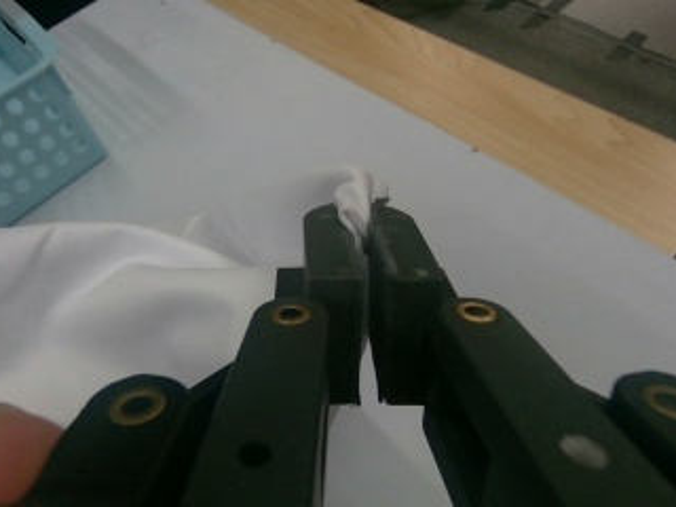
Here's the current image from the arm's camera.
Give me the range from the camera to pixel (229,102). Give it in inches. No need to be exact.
Pixel (229,102) has a depth from the camera of 14 inches.
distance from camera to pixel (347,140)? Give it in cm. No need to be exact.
In camera coordinates, pixel (347,140) has a depth of 32 centimetres.
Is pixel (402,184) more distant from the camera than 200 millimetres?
Yes.
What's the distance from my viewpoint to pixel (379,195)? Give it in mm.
The z-distance from the camera to pixel (379,195) is 122 millimetres.
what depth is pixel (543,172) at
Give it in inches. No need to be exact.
The distance from the camera to pixel (543,172) is 12 inches.
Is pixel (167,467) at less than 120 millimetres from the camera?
Yes.
